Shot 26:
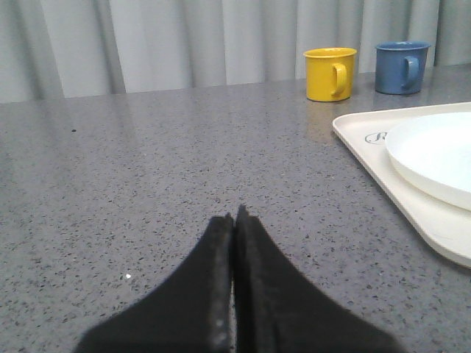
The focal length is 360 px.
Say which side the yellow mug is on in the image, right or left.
right
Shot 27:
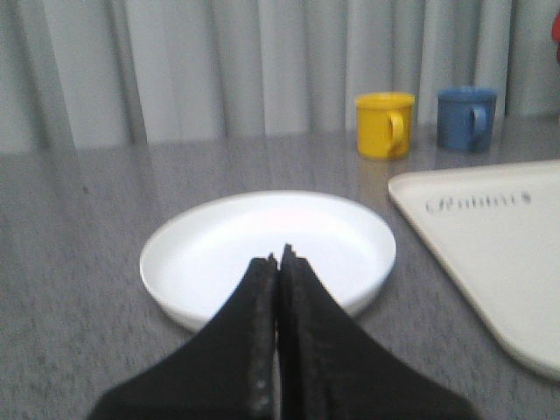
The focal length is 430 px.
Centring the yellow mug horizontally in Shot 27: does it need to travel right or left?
left
